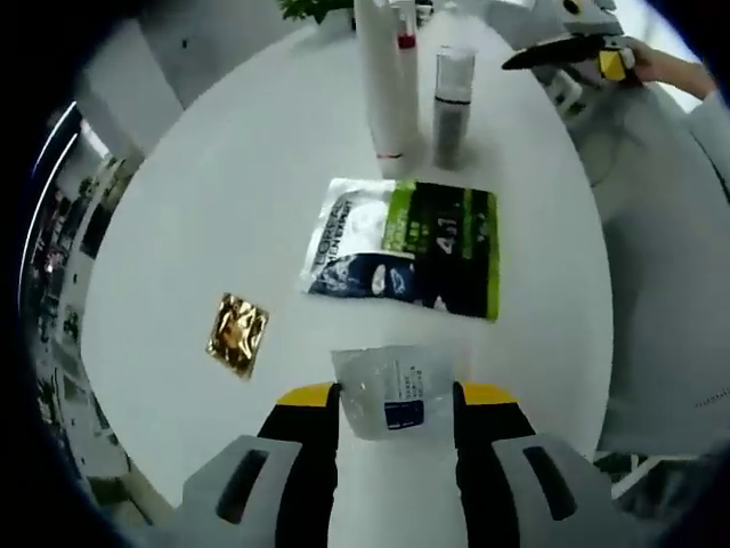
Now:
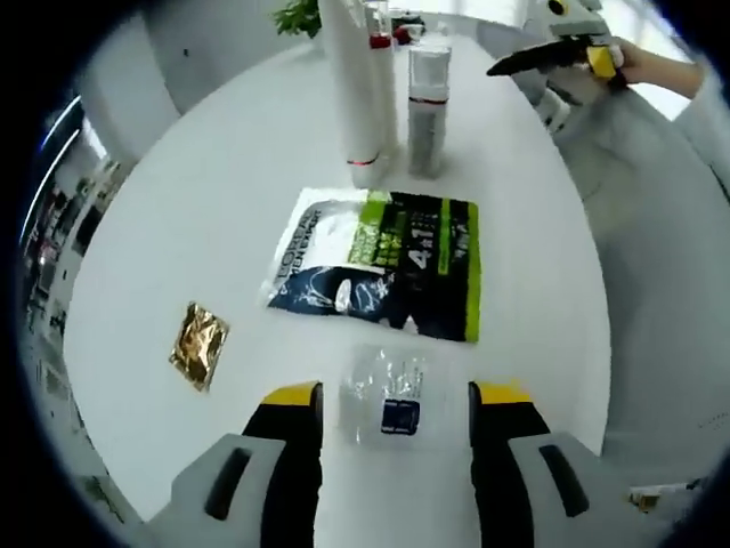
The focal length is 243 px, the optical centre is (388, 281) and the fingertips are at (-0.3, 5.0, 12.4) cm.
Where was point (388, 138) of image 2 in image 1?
[413, 131]
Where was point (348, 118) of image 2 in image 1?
[379, 116]
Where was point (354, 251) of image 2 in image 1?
[386, 239]
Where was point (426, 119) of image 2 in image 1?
[451, 117]
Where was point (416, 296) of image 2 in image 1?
[444, 278]
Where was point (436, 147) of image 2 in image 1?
[459, 142]
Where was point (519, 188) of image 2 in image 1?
[534, 178]
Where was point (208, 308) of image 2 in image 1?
[244, 298]
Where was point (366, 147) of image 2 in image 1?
[395, 142]
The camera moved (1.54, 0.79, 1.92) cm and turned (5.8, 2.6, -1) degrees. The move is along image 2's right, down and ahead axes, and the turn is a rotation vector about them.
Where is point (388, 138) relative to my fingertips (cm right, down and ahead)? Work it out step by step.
Match in image 1: (413, 131)
Lens distortion: too large to triangulate
Depth ≈ 18.8 cm
Right of the camera ≈ 0.0 cm
Down from the camera ≈ -12.7 cm
Offset = (right, down, depth) - fingertips = (0.0, -12.7, 18.8) - (-0.3, 5.0, 12.4) = (0.3, -17.7, 6.4) cm
If I closed now, would that point be between the fingertips? no
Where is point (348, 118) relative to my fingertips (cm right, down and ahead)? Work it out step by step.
Match in image 1: (379, 116)
Lens distortion: significant, but it mostly cancels in the depth
With the camera's turn undone = (379, 116) rotated by (-5.8, -2.6, 1) degrees = (371, 149)
Disparity in y = 149 - 118 = 31 px
Pixels from centre = 149 - 281 = -132 px
Depth = (focal length · move down - pixels from centre · move ahead) / disparity = (243 · 0.79 - (-132) · 1.92) / 31 = (191.97 - (-253.44)) / 31 = 445.41 / 31 = 14.4 cm
Right of the camera ≈ -2.9 cm
Down from the camera ≈ -11.8 cm
Offset = (right, down, depth) - fingertips = (-2.9, -11.8, 14.4) - (-0.3, 5.0, 12.4) = (-2.6, -16.8, 2.0) cm
If I closed now, would that point be between the fingertips? no
